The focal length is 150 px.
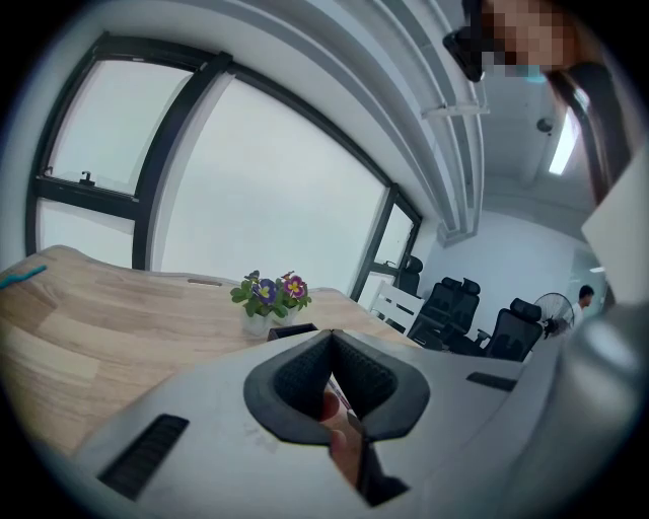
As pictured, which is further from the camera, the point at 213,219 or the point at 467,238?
the point at 467,238

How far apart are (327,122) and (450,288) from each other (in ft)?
8.43

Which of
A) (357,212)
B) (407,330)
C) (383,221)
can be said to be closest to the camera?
(407,330)

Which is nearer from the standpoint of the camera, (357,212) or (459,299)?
(357,212)

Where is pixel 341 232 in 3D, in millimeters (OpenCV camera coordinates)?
(113, -205, 1256)

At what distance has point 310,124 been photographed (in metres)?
0.82

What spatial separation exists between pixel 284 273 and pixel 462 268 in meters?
2.85

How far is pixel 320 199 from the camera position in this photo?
41.33 inches

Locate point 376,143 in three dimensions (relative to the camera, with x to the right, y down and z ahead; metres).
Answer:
(0.349, -0.812, 0.914)

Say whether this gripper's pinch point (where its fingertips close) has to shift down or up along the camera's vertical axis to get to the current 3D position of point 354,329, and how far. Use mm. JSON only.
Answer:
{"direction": "down", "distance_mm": 211}

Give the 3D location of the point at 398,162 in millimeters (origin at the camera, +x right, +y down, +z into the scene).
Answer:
(556, -749, 1035)

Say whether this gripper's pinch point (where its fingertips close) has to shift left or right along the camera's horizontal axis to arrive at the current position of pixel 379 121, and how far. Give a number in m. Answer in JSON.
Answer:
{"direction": "right", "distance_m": 0.311}

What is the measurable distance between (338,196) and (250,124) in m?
0.76

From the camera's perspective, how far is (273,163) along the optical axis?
78.5 cm

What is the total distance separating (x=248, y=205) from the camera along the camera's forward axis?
783 millimetres

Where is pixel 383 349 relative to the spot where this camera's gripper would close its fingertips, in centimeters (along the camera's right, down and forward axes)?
(2.4, -0.1, -3.4)

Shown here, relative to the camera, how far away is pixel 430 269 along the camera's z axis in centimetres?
252.3

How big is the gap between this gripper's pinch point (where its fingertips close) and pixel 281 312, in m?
0.24

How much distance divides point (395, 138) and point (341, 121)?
1.291 ft

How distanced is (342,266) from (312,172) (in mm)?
815

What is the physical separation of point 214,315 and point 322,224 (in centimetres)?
92.3

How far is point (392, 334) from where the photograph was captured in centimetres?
56.8

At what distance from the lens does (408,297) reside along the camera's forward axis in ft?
3.29

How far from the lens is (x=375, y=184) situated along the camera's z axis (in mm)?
1340

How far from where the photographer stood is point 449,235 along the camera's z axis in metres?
2.38

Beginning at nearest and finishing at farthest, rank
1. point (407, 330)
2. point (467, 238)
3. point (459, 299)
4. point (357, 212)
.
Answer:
point (407, 330) < point (357, 212) < point (459, 299) < point (467, 238)

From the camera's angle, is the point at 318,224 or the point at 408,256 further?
the point at 408,256
